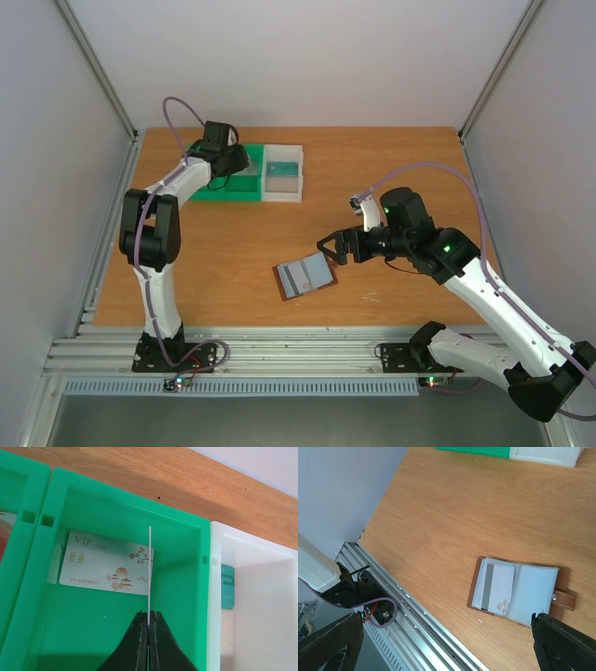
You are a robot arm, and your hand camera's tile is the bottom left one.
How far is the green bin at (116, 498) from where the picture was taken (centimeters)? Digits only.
12.1
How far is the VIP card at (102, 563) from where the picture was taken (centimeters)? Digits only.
18.2
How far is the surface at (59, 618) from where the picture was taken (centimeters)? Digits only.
16.1
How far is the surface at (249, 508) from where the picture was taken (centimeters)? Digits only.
29.5
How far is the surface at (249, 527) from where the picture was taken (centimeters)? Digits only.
28.7
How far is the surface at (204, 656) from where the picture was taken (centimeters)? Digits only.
12.5
